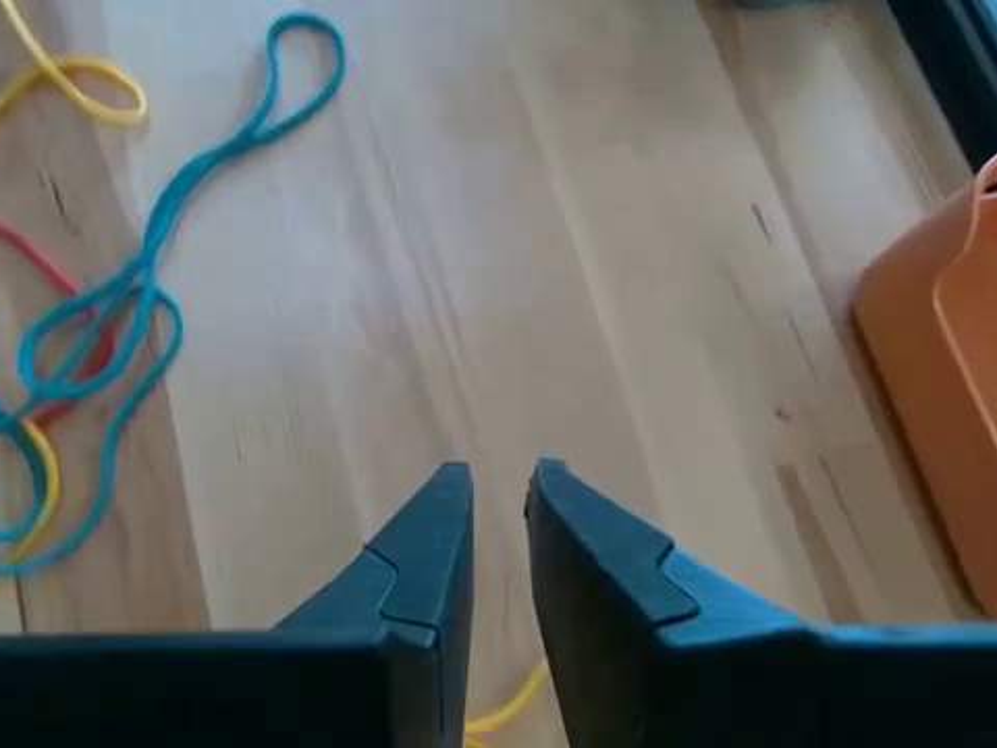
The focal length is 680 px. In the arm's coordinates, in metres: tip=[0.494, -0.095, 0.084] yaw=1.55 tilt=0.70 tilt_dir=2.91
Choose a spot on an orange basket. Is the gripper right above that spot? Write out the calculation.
Orange basket: pixel (979, 291)
Spot straight below the gripper: (428, 534)
Gap right in the picture ≈ 0.205 m
Gap up in the picture ≈ 0.091 m
Picture right, in the arm's axes = (cos(yaw), sin(yaw)) = (cos(1.55), sin(1.55)) = (0.021, 1.000)
Picture up, in the arm's axes = (-sin(yaw), cos(yaw)) = (-1.000, 0.021)
Move = gap right × picture right + gap up × picture up = 0.205 × (0.021, 1.000) + 0.091 × (-1.000, 0.021) = (-0.087, 0.207) m
New position = tip + move = (0.494, -0.095) + (-0.087, 0.207) = (0.407, 0.112) m
Distance to move = √((-0.087)² + 0.207²) = 0.225 m
Lined up (within 0.02 m)? 0.225 ≥ 0.02, so no
